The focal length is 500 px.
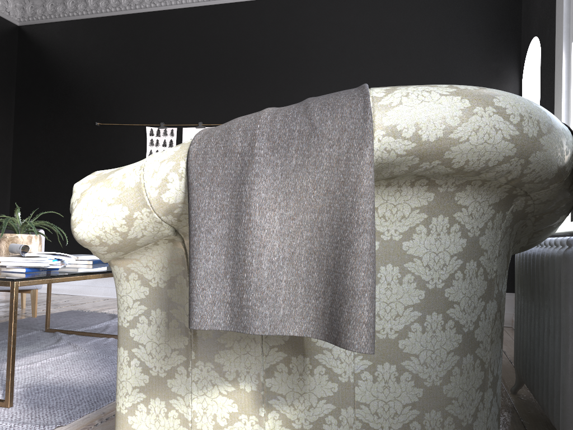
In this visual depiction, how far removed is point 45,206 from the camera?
6418 mm

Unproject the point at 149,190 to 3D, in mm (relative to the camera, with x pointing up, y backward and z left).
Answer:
(76, -1105, 306)

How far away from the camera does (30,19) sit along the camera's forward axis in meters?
6.56

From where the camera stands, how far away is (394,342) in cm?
119

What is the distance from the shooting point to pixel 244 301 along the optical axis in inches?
39.4

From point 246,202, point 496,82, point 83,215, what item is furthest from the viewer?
point 496,82

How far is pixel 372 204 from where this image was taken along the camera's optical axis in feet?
3.20

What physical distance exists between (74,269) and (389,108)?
93.7 inches

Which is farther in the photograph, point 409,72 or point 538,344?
point 409,72

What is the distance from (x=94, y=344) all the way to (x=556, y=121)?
3.22 meters

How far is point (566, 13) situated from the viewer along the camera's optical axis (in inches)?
110

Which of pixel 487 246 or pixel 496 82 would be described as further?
pixel 496 82

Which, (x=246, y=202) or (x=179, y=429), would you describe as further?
(x=179, y=429)

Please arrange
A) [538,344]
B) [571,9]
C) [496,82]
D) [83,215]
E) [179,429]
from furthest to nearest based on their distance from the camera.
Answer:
[496,82] > [571,9] > [538,344] > [179,429] > [83,215]

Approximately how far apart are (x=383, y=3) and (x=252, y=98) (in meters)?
1.74

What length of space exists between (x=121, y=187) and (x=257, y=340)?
0.49 metres

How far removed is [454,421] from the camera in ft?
4.04

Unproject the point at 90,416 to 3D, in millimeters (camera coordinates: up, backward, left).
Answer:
(-813, -2103, 829)

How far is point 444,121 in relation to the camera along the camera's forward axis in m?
1.00

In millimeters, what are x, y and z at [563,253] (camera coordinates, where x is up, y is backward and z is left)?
(-101, -1722, -960)

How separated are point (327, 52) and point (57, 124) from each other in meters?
3.59

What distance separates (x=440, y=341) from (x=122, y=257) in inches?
32.8

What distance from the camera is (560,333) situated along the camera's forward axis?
178 cm
